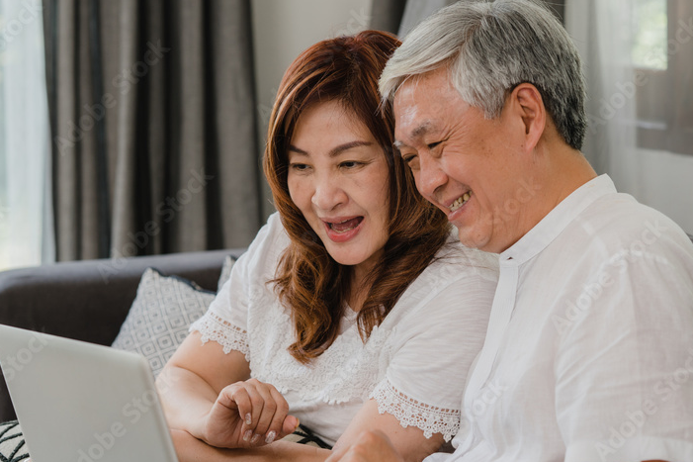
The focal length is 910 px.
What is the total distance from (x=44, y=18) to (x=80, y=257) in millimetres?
734

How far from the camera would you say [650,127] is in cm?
206

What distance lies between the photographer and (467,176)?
3.82 feet

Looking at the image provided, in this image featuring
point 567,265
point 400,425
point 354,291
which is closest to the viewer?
point 567,265

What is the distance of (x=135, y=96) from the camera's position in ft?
9.39

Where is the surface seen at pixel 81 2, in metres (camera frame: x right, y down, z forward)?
(-0.80, -0.69, 2.83)

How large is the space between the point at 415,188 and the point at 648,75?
2.77ft

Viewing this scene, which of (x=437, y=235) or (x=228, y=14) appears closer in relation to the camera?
(x=437, y=235)

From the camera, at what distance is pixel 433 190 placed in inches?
48.7

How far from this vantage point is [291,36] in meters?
3.13

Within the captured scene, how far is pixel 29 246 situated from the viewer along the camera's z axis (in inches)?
113

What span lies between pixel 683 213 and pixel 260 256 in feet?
3.06

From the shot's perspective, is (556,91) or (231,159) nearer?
(556,91)

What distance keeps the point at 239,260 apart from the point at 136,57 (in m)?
1.33

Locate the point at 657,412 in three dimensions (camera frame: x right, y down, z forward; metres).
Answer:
(0.32, 0.18, 0.92)

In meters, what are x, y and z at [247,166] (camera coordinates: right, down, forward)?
(-0.32, -0.21, 2.96)

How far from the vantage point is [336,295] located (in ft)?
5.23

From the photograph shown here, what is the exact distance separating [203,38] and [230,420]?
6.07ft

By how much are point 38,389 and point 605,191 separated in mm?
748

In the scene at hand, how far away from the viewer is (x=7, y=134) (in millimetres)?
2814

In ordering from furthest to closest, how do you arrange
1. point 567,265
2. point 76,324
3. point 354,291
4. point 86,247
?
point 86,247, point 76,324, point 354,291, point 567,265

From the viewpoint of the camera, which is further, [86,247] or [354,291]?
[86,247]

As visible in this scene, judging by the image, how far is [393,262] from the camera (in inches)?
59.3
